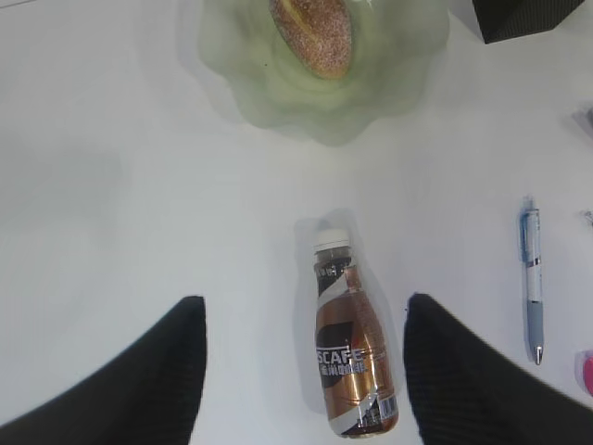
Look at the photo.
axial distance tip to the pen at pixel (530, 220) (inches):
11.4
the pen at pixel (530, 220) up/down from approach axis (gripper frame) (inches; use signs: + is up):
-3.5
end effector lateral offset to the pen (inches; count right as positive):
+8.3
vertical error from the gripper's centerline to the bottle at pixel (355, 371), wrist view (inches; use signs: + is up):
-6.8
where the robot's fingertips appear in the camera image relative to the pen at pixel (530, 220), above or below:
below
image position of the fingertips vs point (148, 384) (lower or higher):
higher
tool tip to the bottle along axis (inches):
7.3
